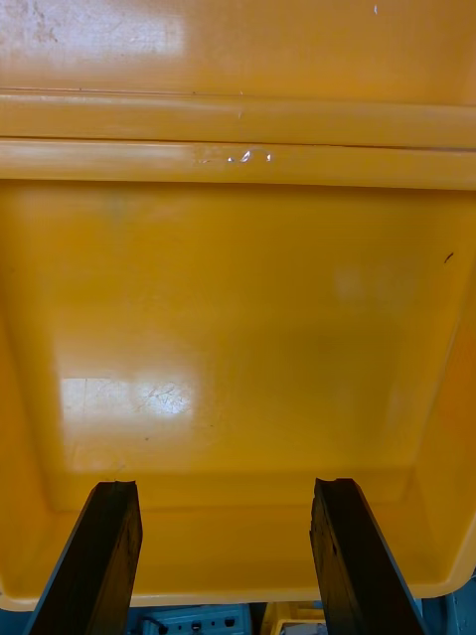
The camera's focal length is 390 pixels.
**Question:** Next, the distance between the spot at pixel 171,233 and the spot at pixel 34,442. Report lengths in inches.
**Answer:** About 7.4 inches.

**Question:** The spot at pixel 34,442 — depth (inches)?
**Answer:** About 11.2 inches.

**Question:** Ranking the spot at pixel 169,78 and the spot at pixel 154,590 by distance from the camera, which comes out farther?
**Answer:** The spot at pixel 154,590.

